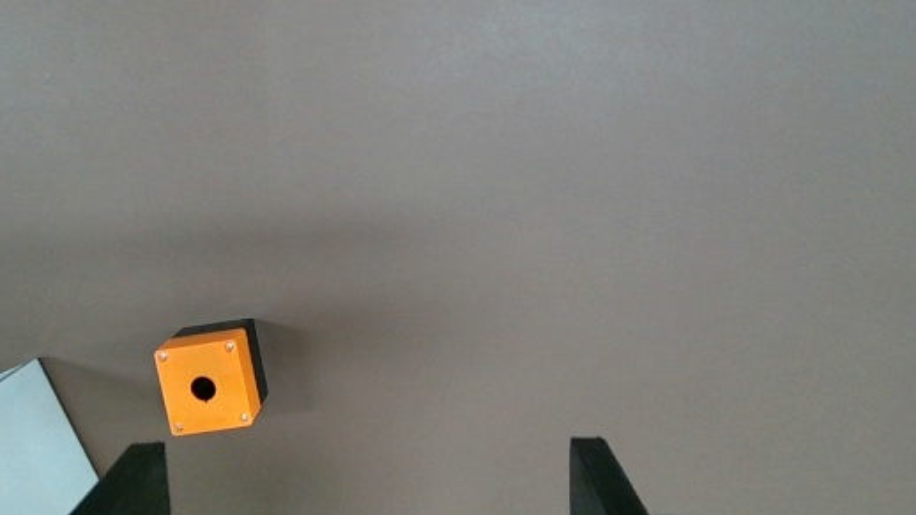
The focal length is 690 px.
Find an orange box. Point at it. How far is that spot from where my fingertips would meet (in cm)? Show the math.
Where the fingertips would meet: pixel (369, 450), depth ≈ 16.4 cm
Orange box: pixel (211, 374), depth ≈ 57.8 cm
Ahead = object depth - fingertip depth = 57.8 - 16.4 = 41.4 cm
Right of the fingertips ≈ -16.1 cm
Down from the fingertips ≈ 8.7 cm
Distance = √(ahead² + right² + down²) = √(41.4² + (-16.1)² + 8.7²) = 45.3 cm
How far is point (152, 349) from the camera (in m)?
0.647
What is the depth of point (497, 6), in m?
0.597
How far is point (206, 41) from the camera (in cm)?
60.6
